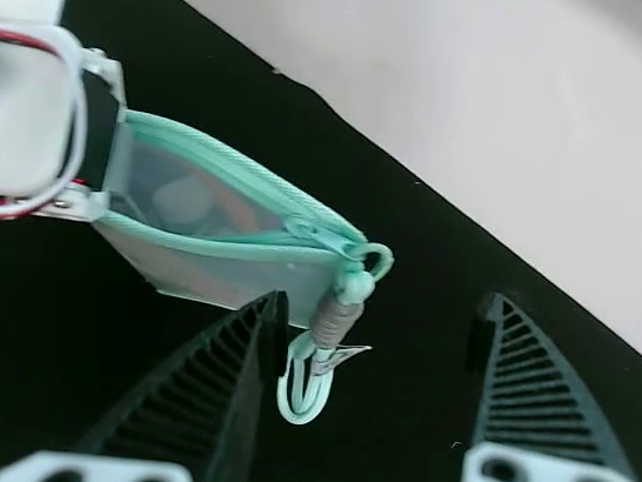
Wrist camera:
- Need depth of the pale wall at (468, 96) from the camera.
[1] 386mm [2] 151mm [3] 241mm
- [1] 386mm
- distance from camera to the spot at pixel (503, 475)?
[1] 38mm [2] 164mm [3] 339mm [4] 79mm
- [4] 79mm
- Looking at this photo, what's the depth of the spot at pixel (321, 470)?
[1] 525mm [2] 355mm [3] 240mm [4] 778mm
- [2] 355mm
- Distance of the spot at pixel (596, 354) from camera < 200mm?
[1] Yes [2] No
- [2] No
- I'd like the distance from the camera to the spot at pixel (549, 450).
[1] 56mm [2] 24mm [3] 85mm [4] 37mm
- [3] 85mm
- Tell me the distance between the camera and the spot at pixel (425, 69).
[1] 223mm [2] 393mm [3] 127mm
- [2] 393mm
